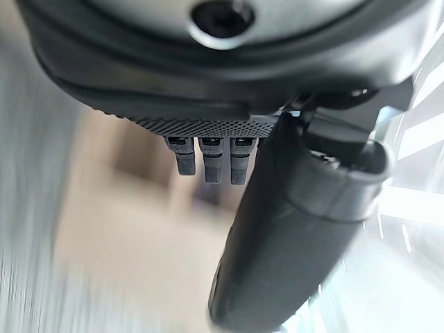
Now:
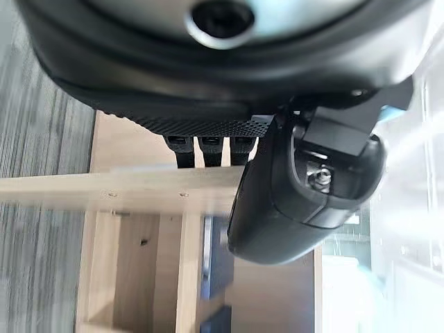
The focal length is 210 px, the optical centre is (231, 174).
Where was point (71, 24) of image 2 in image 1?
on the gripper
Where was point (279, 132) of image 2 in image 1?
on the gripper
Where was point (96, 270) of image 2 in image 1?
[90, 140]
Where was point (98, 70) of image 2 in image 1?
on the gripper
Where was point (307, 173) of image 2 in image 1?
moved
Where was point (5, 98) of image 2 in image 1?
out of view
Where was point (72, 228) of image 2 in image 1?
hidden
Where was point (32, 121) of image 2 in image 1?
out of view
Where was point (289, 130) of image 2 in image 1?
on the gripper
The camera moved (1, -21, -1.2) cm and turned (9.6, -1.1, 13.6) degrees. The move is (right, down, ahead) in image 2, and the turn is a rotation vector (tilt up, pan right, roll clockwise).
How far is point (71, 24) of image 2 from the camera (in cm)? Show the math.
In image 1: it moves with the camera, so can't triangulate
Depth ≈ 4.4 cm
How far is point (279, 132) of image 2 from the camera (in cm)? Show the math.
In image 1: it moves with the camera, so can't triangulate
Depth ≈ 6.0 cm
